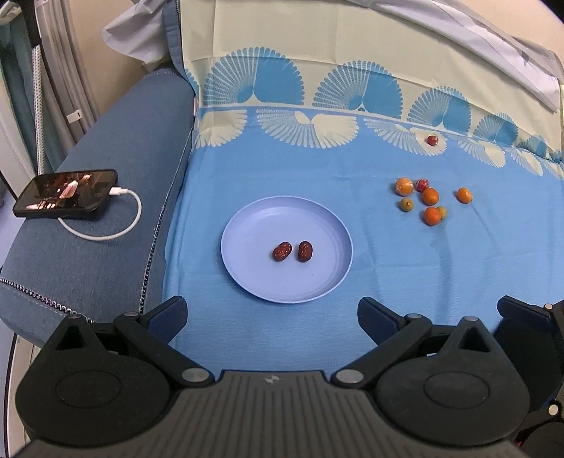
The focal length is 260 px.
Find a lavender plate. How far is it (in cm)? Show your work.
Location: (246, 225)
Edge pixels: (221, 240), (351, 259)
Size in pixels = √((351 − 221)² + (259 − 240)²) = 131 px
Physical size ≈ 19.9 cm
Depth = focal length × physical size / size in pixels = 260 × 19.9 / 131 = 39.5 cm
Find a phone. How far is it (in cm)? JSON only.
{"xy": [65, 193], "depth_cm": 24.5}
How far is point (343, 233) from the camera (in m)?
0.412
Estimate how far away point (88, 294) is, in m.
0.216
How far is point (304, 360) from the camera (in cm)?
30.9
